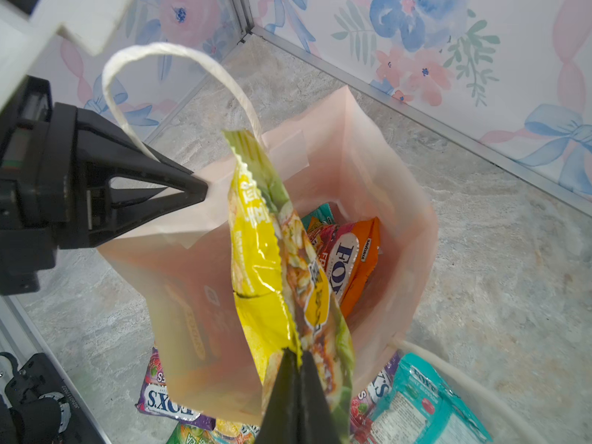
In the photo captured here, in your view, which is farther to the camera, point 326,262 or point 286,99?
point 286,99

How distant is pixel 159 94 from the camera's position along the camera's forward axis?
57.4cm

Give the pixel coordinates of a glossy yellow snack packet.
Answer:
(258, 261)

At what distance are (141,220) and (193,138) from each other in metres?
0.402

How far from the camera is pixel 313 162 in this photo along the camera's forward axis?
0.766 ft

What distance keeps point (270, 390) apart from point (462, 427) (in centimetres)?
36.1

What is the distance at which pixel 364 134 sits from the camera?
188mm

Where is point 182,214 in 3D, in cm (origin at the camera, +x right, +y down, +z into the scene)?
(-9.0, -0.6, 20.0)

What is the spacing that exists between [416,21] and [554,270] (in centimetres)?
41.2

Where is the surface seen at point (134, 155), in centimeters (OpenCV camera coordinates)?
(-9.7, -3.8, 15.2)

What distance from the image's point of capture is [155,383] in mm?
361

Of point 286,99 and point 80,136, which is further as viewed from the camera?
point 286,99

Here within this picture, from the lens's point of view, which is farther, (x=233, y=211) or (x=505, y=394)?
(x=505, y=394)

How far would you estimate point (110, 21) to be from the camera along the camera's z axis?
0.101m

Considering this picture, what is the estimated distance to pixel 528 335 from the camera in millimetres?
349

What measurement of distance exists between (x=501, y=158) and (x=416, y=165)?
15.1cm

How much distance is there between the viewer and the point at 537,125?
38.1 cm

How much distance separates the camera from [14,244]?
4.33 inches
